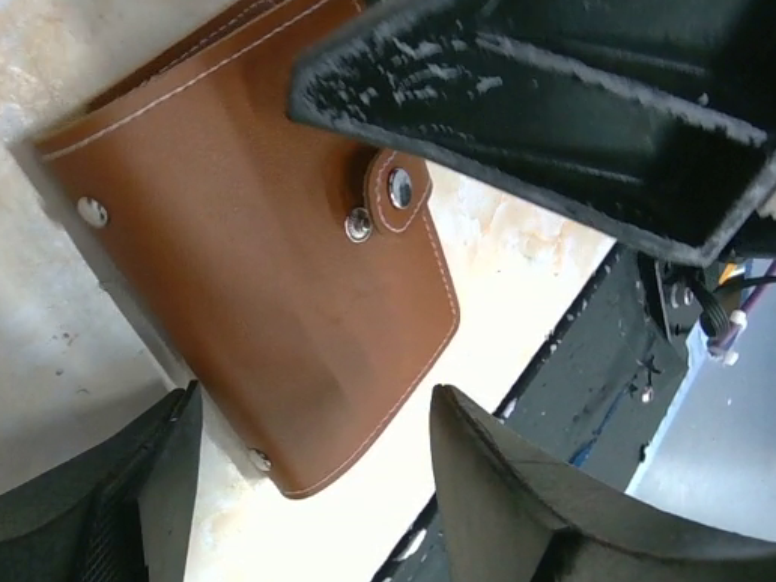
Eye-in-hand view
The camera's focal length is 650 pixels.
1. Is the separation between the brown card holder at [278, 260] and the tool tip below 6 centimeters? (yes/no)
yes
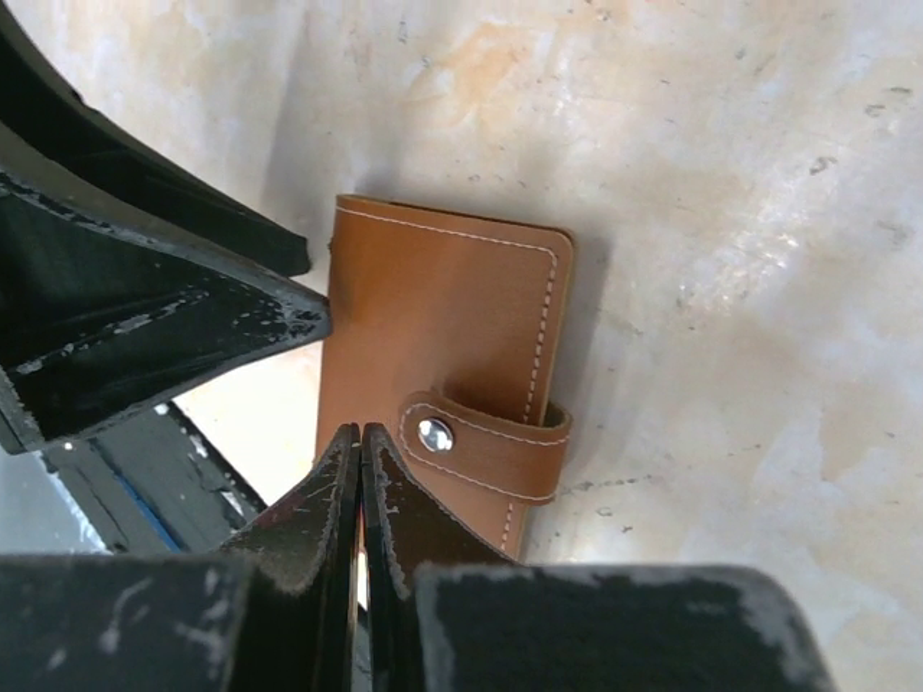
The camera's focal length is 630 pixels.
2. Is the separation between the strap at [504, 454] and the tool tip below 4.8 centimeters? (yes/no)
yes
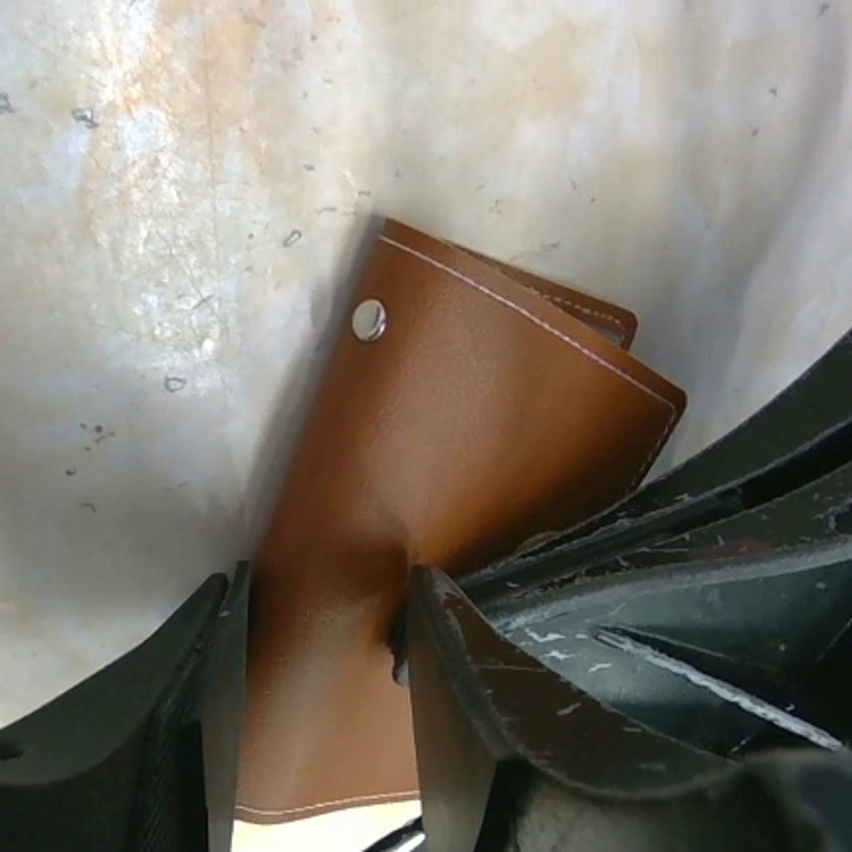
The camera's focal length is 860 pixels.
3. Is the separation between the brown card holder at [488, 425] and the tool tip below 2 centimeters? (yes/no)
no
